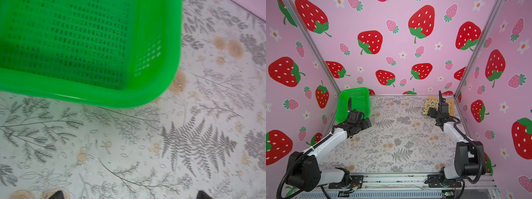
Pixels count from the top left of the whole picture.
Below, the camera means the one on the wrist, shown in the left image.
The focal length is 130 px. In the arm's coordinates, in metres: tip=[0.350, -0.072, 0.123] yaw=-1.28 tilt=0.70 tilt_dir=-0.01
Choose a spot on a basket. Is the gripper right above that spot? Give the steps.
Basket: pixel (90, 97)
Spot straight below the gripper: (114, 170)
Gap right in the picture: about -0.034 m
Gap up in the picture: about 0.072 m
Picture right, in the arm's axes = (cos(yaw), sin(yaw)) = (cos(-1.28), sin(-1.28)) = (0.287, -0.958)
Picture up, in the arm's axes = (-sin(yaw), cos(yaw)) = (0.958, 0.287)
Move = gap right * picture right + gap up * picture up = -0.034 * (0.287, -0.958) + 0.072 * (0.958, 0.287) = (0.059, 0.053) m
New position = tip + move = (0.350, -0.072) + (0.059, 0.053) = (0.409, -0.019) m
Distance to move = sqrt(0.059^2 + 0.053^2) = 0.079 m
Lined up (within 0.02 m)? 0.079 >= 0.02, so no
